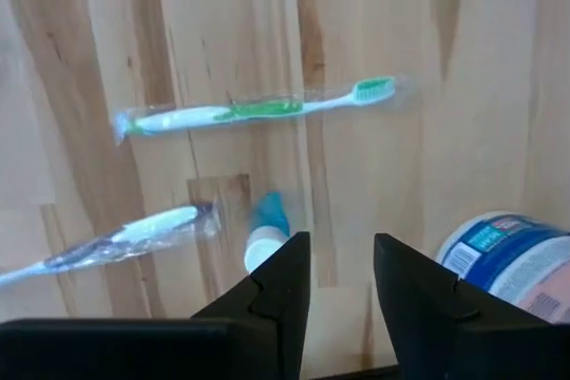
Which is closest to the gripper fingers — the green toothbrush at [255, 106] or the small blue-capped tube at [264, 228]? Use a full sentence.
Comparing the green toothbrush at [255, 106] with the small blue-capped tube at [264, 228], the fingertips are nearer to the small blue-capped tube.

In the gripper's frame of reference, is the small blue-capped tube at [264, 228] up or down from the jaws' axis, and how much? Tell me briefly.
It's 0.027 m down.

